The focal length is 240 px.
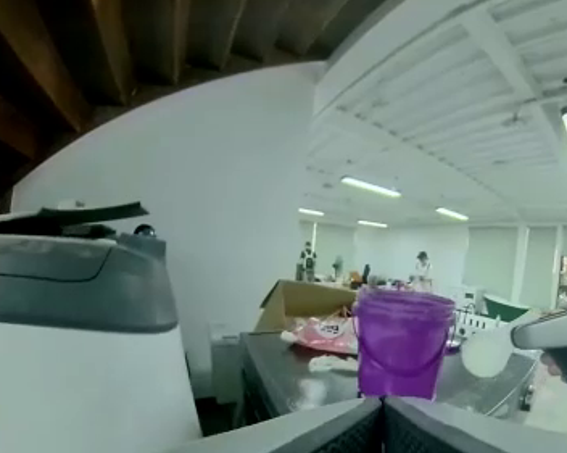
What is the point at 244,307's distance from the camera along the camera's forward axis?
151.2 cm

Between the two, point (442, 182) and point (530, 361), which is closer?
point (530, 361)

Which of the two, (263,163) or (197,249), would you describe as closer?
(197,249)

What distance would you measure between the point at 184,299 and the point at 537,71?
9.306 ft

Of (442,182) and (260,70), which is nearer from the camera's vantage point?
(260,70)

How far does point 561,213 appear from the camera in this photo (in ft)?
8.98

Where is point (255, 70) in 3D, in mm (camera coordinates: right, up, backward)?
(-232, 1005, -1566)

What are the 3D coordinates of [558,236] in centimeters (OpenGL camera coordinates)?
(544.6, 11.0, -292.5)

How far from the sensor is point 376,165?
3598 millimetres

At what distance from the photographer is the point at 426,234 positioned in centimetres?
532.2

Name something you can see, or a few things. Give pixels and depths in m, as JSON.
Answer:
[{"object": "purple bucket", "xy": [403, 340], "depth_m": 0.268}, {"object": "white scoop", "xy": [484, 353], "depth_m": 0.158}]

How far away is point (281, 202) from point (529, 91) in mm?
1950

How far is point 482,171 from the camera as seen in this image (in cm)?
278.0

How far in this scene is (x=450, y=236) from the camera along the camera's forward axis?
190.27 inches

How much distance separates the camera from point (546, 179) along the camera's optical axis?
2148 mm

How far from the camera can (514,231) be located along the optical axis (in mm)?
3669

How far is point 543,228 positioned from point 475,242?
1605 mm

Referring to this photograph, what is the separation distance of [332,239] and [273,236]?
179.69 inches
